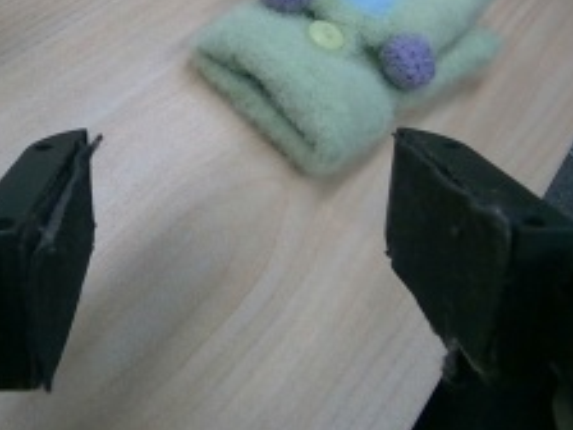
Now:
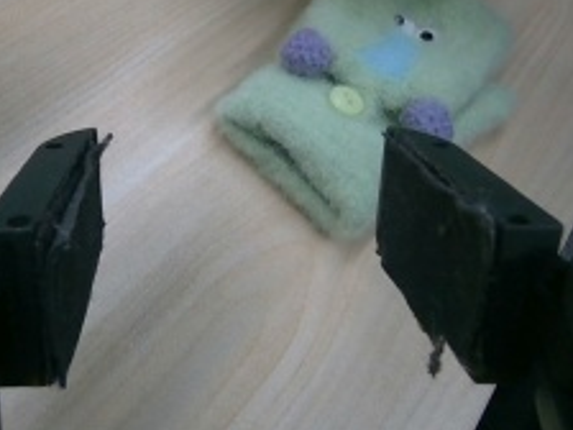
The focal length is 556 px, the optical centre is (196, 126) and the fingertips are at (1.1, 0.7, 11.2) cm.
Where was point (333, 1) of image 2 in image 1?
out of view
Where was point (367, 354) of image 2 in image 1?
[339, 290]
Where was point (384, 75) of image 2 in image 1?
[366, 11]
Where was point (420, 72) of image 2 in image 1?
[403, 9]
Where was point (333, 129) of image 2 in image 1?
[311, 62]
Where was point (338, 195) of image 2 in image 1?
[314, 127]
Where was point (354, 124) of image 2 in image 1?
[333, 58]
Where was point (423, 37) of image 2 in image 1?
out of view
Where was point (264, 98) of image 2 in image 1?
[240, 30]
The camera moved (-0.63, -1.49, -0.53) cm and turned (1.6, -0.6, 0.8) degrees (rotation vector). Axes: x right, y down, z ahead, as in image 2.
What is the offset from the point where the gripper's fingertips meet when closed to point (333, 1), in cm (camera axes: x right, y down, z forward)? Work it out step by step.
Match in image 1: out of view, so can't triangulate
Depth ≈ 19.1 cm
Right of the camera = (x - centre x) × depth / focal length = (333 - 196) × 19.1 / 556 = 4.7 cm
Down from the camera = (y - centre y) × depth / focal length = (1 - 126) × 19.1 / 556 = -4.3 cm
From the fingertips = (right, down, depth) - fingertips = (4.7, -4.3, 19.1) - (1.1, 0.7, 11.2) = (3.6, -5.0, 7.9) cm
Between the fingers? no
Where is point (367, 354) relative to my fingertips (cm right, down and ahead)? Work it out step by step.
Match in image 1: (339, 290)
Lens distortion: small
With the camera's turn undone = (339, 290) rotated by (-1.6, 0.6, -0.8) degrees = (349, 305)
Disparity in y = 305 - 354 = -49 px
Pixels from centre = 305 - 126 = 179 px
Depth = (focal length × move down - pixels from centre × move ahead) / disparity = (556 × (-1.49) - 179 × (-0.53)) / (-49) = (-828.44 - (-94.87)) / (-49) = -733.57 / (-49) = 15.0 cm
Right of the camera = (x - centre x) × depth / focal length = (367 - 196) × 15.0 / 556 = 4.6 cm
Down from the camera = (y - centre y) × depth / focal length = (354 - 126) × 15.0 / 556 = 6.2 cm
From the fingertips = (right, down, depth) - fingertips = (4.6, 6.2, 15.0) - (1.1, 0.7, 11.2) = (3.5, 5.5, 3.8) cm
Between the fingers? no
